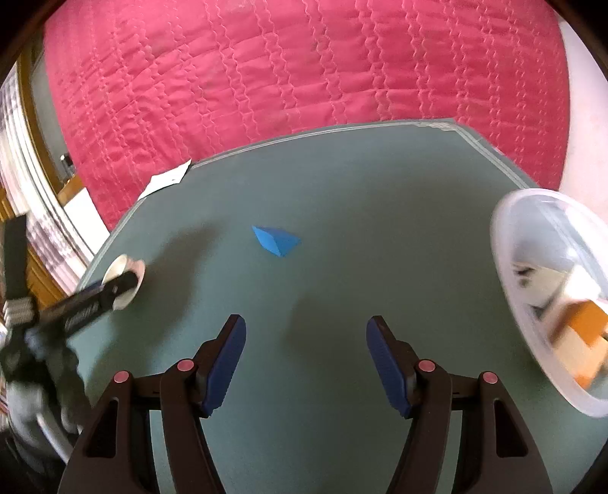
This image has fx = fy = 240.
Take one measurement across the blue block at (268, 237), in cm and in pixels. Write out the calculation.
True span ≈ 4.0 cm
Edge pixels: (252, 229), (291, 248)
Apparent span = sqrt((291 - 252)^2 + (248 - 229)^2) = 43 px
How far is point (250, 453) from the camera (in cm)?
10.1
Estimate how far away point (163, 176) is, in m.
0.50
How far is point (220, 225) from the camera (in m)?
0.27
